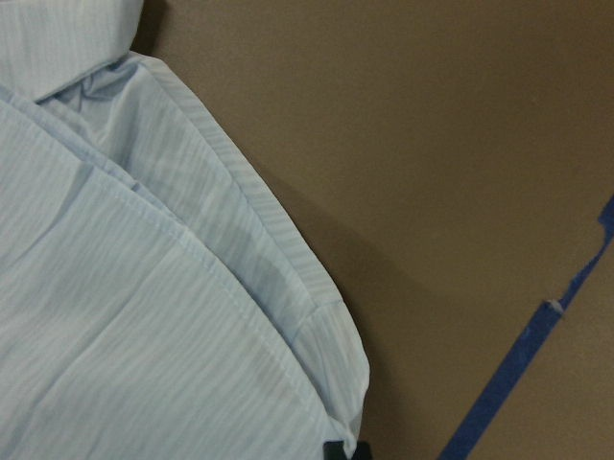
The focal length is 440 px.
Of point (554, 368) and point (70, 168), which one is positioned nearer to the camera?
point (554, 368)

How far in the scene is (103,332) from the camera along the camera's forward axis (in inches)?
8.27

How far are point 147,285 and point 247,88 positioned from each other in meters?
0.10

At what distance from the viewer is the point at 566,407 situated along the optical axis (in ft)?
0.63

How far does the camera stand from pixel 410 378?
0.20 meters

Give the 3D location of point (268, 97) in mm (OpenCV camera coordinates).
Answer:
(-19, -63, 212)

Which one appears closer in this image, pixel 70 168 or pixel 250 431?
pixel 250 431

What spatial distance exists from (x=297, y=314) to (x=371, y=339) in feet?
0.12

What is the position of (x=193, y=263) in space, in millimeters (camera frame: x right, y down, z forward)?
(-54, 16, 207)

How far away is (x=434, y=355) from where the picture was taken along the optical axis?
0.649 ft

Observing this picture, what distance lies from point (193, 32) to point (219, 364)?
0.16 metres

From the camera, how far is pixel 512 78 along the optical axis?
200 mm

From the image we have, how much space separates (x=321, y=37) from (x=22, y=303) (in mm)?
193

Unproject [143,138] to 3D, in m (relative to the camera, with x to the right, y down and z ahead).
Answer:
(-0.079, -0.043, 0.213)

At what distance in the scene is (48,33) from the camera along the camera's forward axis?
0.22 meters

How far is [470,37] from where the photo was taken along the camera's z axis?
0.20m

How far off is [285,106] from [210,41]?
5.0cm

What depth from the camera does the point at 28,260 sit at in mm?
216

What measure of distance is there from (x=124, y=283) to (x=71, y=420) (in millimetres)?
66

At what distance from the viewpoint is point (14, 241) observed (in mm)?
218
